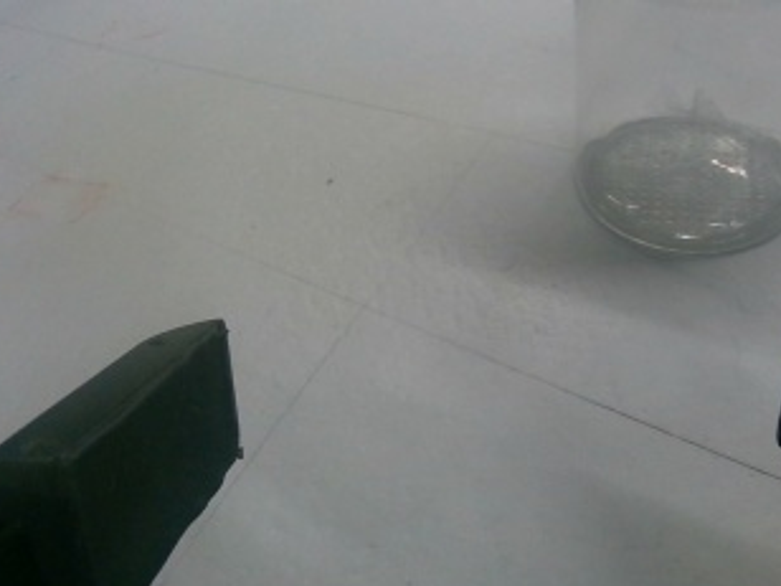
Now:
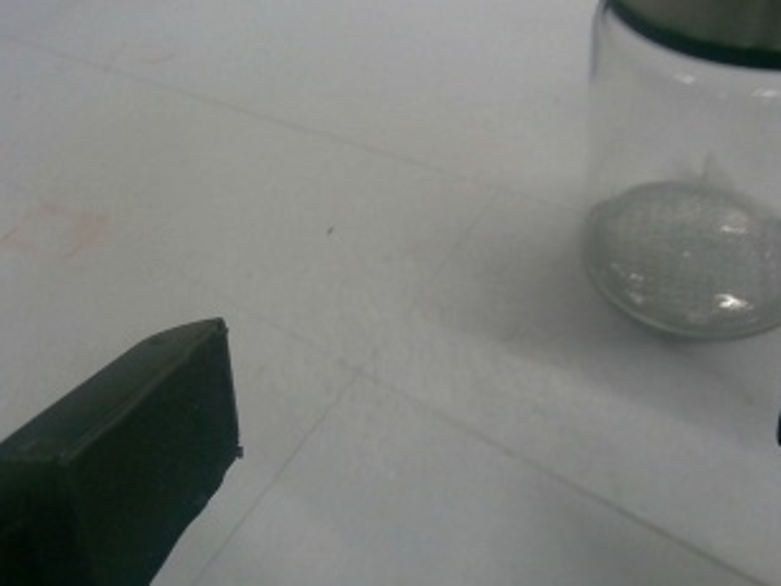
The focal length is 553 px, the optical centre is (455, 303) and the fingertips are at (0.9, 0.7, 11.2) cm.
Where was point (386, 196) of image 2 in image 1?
[383, 147]
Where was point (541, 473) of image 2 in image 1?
[545, 385]
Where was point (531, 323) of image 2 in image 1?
[530, 253]
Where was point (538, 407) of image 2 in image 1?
[540, 327]
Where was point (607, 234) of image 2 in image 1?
[601, 169]
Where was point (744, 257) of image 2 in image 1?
[733, 181]
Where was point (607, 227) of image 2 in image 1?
[600, 162]
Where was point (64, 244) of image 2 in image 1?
[69, 211]
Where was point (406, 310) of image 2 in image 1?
[408, 249]
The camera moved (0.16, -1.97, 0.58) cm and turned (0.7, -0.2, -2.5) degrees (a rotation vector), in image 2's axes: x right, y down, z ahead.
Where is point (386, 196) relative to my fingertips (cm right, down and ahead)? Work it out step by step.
Same point in image 1: (383, 147)
Lens distortion: small
Without the rotation = (383, 147) rotated by (-0.7, 0.2, 2.5) degrees = (392, 151)
Disparity in y = 151 - 196 = -45 px
Pixels from centre = 151 - 303 = -152 px
Depth = (focal length * move down - pixels from centre * move ahead) / disparity = (553 * (-1.97) - (-152) * 0.58) / (-45) = (-1089.41 - (-88.16)) / (-45) = -1001.25 / (-45) = 22.2 cm
Right of the camera = (x - centre x) * depth / focal length = (386 - 455) * 22.2 / 553 = -2.8 cm
Down from the camera = (y - centre y) * depth / focal length = (196 - 303) * 22.2 / 553 = -4.3 cm
Offset = (right, down, depth) - fingertips = (-2.8, -4.3, 22.2) - (0.9, 0.7, 11.2) = (-3.7, -5.0, 11.0) cm
Between the fingers? no
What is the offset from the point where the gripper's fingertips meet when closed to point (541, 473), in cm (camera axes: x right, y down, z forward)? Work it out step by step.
Same point in image 1: (545, 385)
Lens distortion: small
Without the rotation = (545, 385) rotated by (-0.7, 0.2, 2.5) degrees = (543, 396)
Disparity in y = 396 - 473 = -77 px
Pixels from centre = 396 - 303 = 93 px
Depth = (focal length * move down - pixels from centre * move ahead) / disparity = (553 * (-1.97) - 93 * 0.58) / (-77) = (-1089.41 - 53.94) / (-77) = -1143.35 / (-77) = 14.8 cm
Right of the camera = (x - centre x) * depth / focal length = (541 - 455) * 14.8 / 553 = 2.3 cm
Down from the camera = (y - centre y) * depth / focal length = (473 - 303) * 14.8 / 553 = 4.5 cm
Offset = (right, down, depth) - fingertips = (2.3, 4.5, 14.8) - (0.9, 0.7, 11.2) = (1.4, 3.8, 3.6) cm
Between the fingers? no
